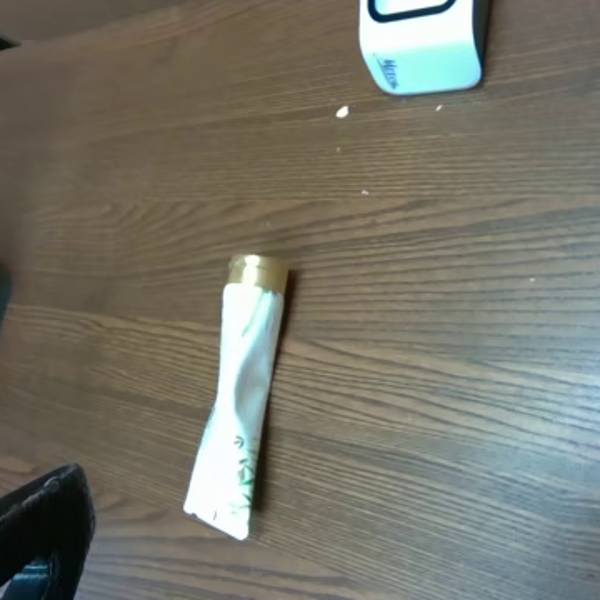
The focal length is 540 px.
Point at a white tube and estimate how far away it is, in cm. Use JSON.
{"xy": [252, 297], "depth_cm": 42.0}
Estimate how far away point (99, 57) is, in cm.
68.5
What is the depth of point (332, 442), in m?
0.407
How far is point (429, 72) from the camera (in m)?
0.421
